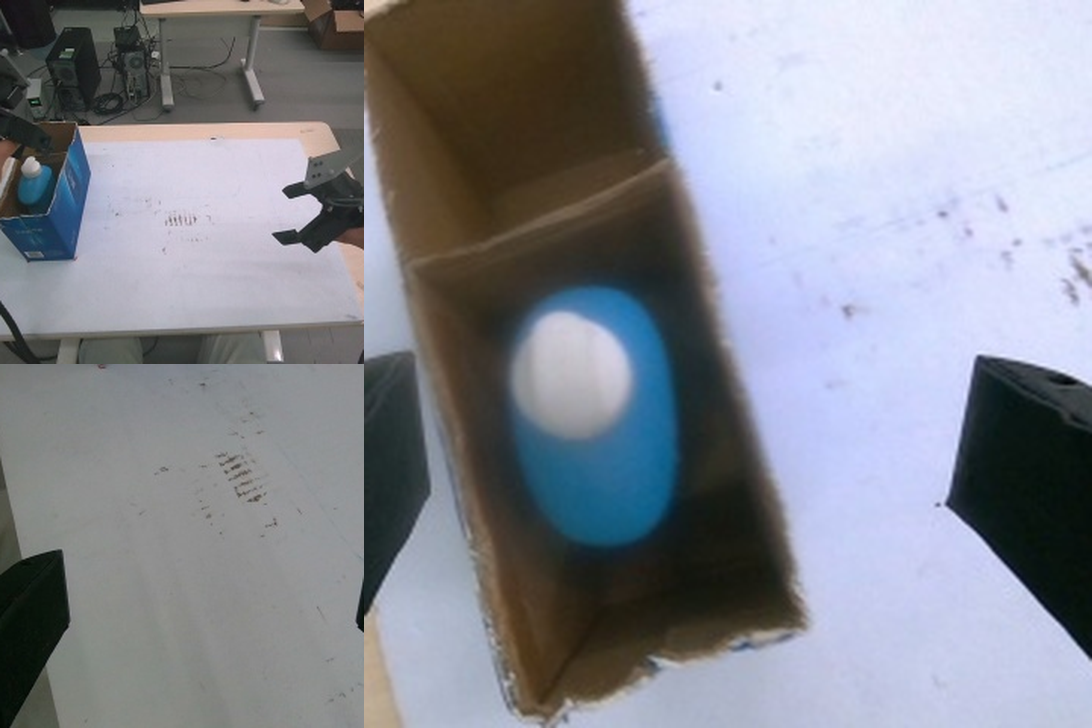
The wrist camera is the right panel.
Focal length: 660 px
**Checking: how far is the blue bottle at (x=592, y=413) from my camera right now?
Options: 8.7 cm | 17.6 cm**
17.6 cm

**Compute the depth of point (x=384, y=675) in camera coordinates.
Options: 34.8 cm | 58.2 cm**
34.8 cm

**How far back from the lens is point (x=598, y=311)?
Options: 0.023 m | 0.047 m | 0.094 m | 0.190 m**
0.190 m

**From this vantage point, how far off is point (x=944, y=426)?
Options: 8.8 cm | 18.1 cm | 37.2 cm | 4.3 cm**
37.2 cm

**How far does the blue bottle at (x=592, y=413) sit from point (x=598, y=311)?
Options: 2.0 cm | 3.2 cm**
3.2 cm

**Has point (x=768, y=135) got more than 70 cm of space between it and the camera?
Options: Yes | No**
No

